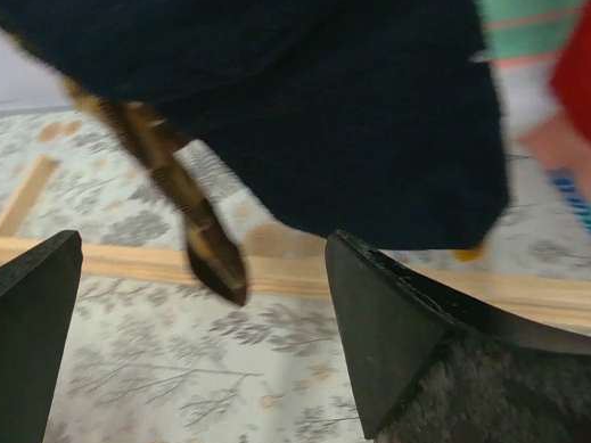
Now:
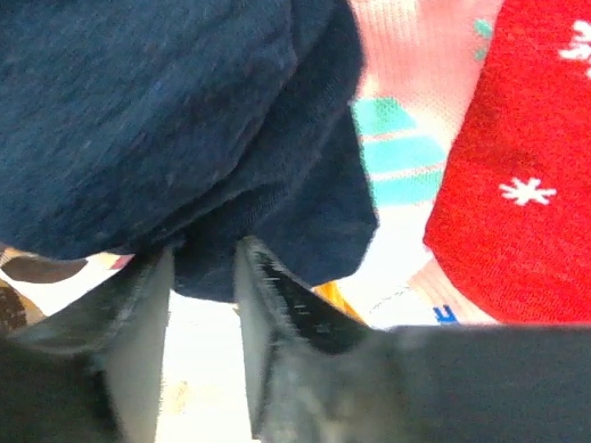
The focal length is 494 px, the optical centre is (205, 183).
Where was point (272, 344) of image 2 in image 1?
on the gripper
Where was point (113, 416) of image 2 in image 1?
on the gripper
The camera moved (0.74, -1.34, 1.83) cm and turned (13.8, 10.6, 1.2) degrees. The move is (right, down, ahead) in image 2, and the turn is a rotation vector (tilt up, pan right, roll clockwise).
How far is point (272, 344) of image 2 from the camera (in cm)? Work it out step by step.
In image 1: it moves with the camera, so can't triangulate
Estimated depth ≈ 7.3 cm
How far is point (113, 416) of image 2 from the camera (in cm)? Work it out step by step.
In image 1: it moves with the camera, so can't triangulate
Estimated depth ≈ 6.5 cm
